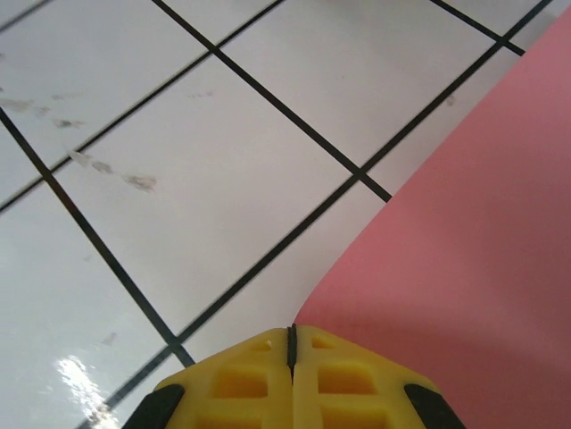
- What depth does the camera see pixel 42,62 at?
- I'd estimate 18.4 cm.
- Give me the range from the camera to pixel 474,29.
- Estimated at 17.1 cm.
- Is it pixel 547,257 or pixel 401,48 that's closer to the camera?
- Pixel 547,257, it seems.
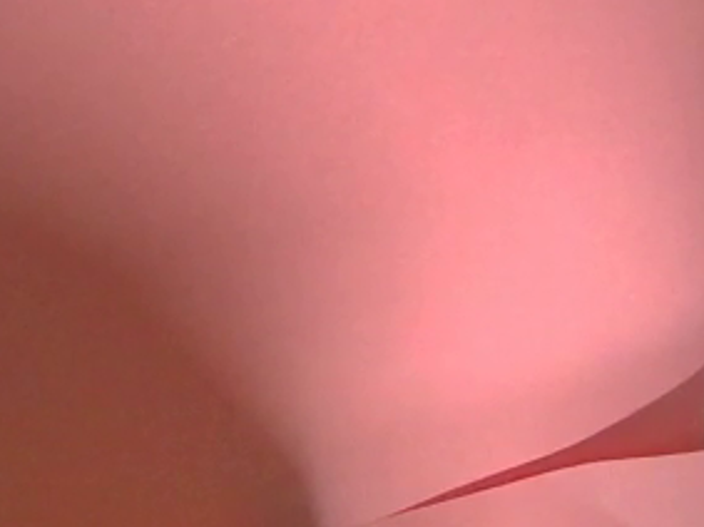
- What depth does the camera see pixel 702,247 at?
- I'd estimate 13.5 cm.
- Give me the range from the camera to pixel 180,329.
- Estimated at 8.5 cm.
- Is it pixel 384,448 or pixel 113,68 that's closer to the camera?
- Pixel 113,68, it seems.
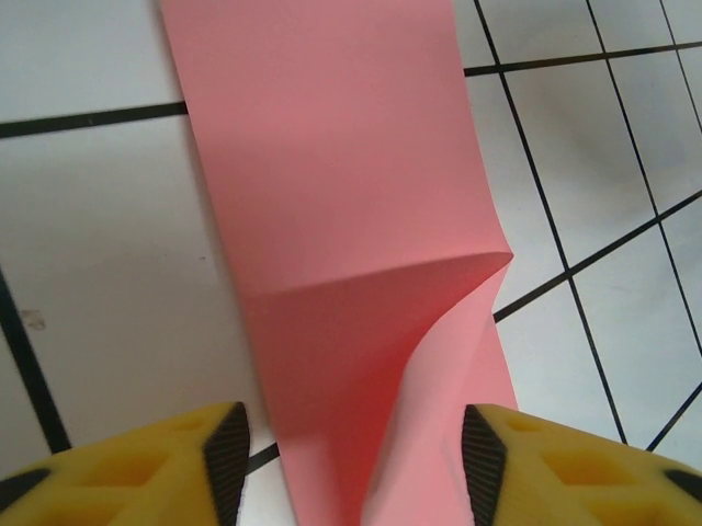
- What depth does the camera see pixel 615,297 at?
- I'd estimate 21.9 cm.
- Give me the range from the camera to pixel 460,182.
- Estimated at 17.4 cm.
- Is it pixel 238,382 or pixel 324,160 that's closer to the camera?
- Pixel 238,382, it seems.
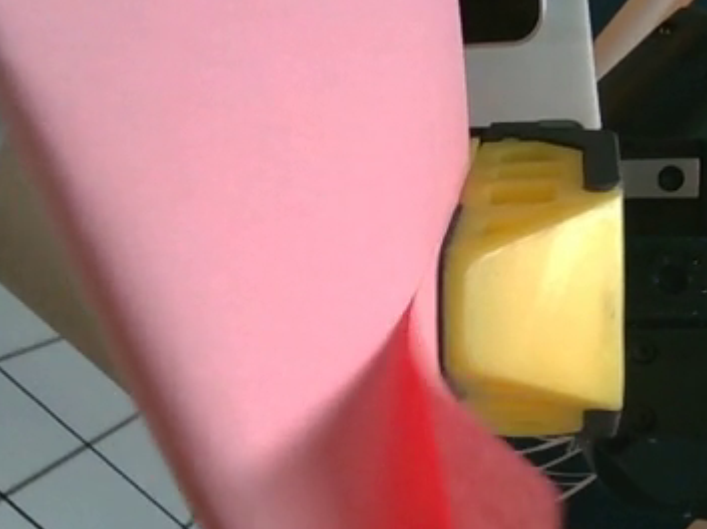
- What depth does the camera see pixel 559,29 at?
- I'd estimate 17.1 cm.
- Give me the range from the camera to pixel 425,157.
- Estimated at 9.6 cm.
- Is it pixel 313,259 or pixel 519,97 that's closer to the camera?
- Pixel 313,259, it seems.
